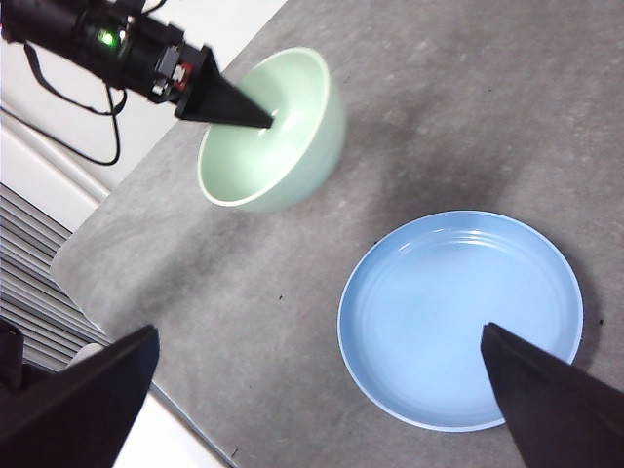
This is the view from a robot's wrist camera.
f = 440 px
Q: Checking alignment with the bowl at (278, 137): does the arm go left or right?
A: left
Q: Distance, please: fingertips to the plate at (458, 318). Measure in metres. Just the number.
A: 0.287
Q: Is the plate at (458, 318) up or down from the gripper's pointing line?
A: down
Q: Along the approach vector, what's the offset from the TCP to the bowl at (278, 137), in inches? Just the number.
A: 12.6
